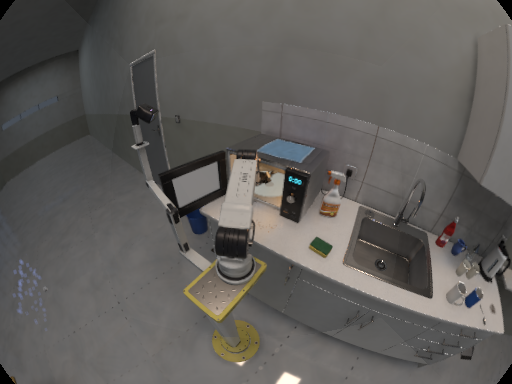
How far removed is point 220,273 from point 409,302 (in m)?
0.80

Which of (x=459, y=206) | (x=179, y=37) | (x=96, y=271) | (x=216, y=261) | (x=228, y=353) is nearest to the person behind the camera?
(x=216, y=261)

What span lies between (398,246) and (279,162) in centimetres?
92.1

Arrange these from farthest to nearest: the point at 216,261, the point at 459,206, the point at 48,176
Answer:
1. the point at 48,176
2. the point at 459,206
3. the point at 216,261

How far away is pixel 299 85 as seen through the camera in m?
0.95

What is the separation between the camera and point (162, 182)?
762mm

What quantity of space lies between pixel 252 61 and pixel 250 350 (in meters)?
2.03

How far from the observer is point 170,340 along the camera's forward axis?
1.03m

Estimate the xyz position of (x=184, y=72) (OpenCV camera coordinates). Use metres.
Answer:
(-0.666, -1.114, 1.394)

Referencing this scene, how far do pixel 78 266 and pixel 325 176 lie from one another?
2.79 metres

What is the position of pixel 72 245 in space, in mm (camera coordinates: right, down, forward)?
(-2541, 741, 1592)

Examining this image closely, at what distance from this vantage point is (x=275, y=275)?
3.160ft

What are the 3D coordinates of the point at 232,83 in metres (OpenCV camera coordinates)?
(-0.173, -0.797, 1.198)

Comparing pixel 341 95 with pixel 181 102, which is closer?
pixel 341 95

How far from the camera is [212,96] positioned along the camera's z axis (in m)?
1.36

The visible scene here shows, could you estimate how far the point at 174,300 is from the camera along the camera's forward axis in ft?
4.41

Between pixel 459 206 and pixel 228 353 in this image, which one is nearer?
pixel 459 206

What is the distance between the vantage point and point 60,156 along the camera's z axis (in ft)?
15.14

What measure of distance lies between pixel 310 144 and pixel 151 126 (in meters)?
2.17

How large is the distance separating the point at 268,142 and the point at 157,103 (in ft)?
5.40

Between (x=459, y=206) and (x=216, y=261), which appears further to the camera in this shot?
(x=459, y=206)

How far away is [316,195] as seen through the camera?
1085 mm

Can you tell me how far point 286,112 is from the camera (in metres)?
1.09
